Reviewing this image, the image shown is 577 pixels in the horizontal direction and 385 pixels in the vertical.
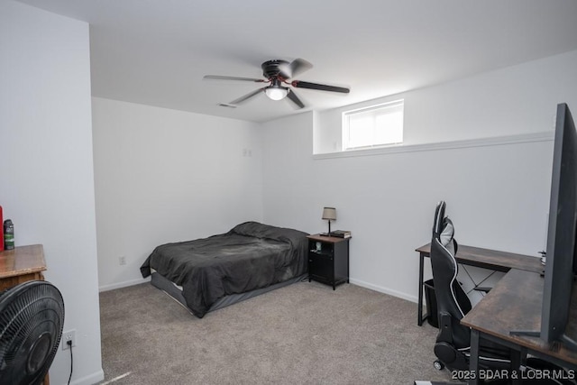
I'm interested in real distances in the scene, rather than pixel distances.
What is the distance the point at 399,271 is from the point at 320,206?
1.47 meters

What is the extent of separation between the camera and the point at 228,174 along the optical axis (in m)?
5.04

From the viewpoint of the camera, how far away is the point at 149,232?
13.7 ft

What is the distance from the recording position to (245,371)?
86.0 inches

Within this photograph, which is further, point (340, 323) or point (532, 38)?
point (340, 323)

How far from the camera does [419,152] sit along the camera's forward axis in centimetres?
335

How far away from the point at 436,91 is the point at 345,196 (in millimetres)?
1688

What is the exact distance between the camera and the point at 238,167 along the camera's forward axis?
5168mm

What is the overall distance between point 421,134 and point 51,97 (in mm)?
3447

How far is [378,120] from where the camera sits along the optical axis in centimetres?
394

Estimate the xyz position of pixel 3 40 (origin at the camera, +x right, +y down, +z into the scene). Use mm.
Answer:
(-1656, -884, 1686)

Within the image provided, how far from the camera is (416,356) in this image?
234 cm

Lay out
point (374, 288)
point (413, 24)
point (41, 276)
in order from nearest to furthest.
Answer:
point (41, 276), point (413, 24), point (374, 288)

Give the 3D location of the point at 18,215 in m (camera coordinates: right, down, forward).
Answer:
(-1.63, 0.14, 1.76)

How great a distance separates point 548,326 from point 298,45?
7.26 ft

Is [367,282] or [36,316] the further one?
[367,282]

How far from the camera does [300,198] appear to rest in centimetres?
475

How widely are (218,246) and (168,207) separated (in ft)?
3.35

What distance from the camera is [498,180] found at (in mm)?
2795

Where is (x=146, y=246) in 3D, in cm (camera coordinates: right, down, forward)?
(-203, 77, 414)

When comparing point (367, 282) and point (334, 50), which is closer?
point (334, 50)

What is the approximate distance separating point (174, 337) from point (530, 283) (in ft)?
9.22

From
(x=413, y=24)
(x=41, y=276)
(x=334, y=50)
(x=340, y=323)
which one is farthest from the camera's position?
(x=340, y=323)
